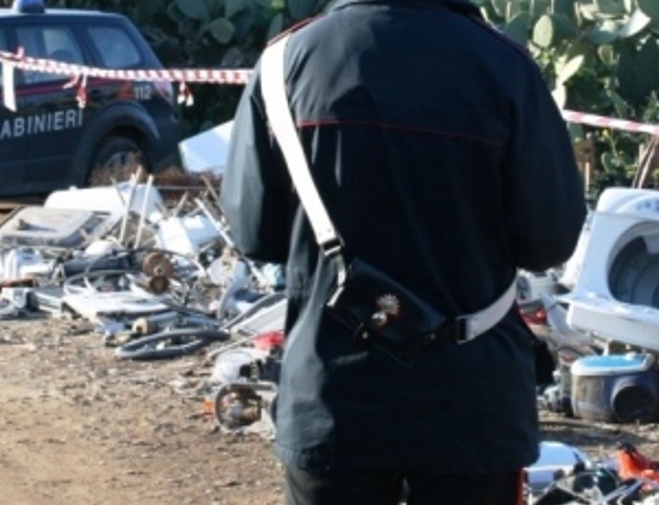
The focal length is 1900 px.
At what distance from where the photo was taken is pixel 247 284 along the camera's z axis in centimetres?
1101

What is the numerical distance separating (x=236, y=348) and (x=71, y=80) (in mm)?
6129

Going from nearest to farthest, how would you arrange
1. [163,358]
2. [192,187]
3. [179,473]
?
[179,473], [163,358], [192,187]

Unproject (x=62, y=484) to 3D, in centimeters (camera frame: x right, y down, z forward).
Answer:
(-110, 96, 792)

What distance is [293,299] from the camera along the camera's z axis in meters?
3.73

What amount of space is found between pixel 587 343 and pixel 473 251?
6.25 meters

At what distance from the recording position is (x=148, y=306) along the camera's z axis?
36.1ft

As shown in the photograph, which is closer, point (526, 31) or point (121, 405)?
point (121, 405)

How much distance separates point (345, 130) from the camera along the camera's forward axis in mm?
3570

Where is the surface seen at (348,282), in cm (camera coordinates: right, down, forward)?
(4, 6, 356)

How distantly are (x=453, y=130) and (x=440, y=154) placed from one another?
0.05 meters

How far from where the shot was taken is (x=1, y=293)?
11.8 metres

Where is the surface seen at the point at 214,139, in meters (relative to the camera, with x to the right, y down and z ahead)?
(-0.74, -0.73, 12.18)

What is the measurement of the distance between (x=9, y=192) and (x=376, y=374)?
12.0 metres

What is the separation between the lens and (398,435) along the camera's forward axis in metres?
3.56

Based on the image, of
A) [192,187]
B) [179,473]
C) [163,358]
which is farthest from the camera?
[192,187]

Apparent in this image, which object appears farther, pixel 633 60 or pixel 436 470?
pixel 633 60

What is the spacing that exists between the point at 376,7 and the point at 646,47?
37.6ft

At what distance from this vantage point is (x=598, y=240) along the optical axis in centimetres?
920

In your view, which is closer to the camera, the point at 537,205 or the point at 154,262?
the point at 537,205

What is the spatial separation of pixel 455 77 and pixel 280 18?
1711 centimetres

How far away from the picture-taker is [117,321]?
10.9 m

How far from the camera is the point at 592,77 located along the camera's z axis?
1532 centimetres
